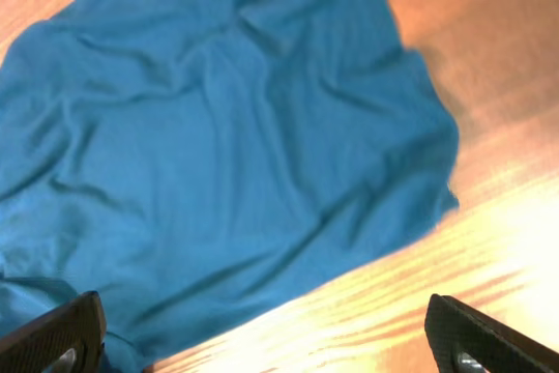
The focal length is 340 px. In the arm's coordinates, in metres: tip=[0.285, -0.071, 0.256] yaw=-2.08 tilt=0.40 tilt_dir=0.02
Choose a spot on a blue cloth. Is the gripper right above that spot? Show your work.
Blue cloth: at (200, 145)
Going straight down, the gripper lands at: (326, 198)
Offset right in the image: about -0.146 m
Offset up in the image: about 0.056 m
Image right, in the arm's axes = (cos(yaw), sin(yaw)) = (cos(-2.08), sin(-2.08)) = (-0.487, -0.873)
Image up, in the arm's axes = (-sin(yaw), cos(yaw)) = (0.873, -0.487)
Move = offset right * image right + offset up * image up = -0.146 * (-0.487, -0.873) + 0.056 * (0.873, -0.487) = (0.120, 0.100) m
New position = tip + move = (0.285, -0.071) + (0.120, 0.100) = (0.405, 0.029) m
Distance to move = sqrt(0.120^2 + 0.100^2) = 0.156 m
Lined up (within 0.02 m)? 0.156 >= 0.02, so no
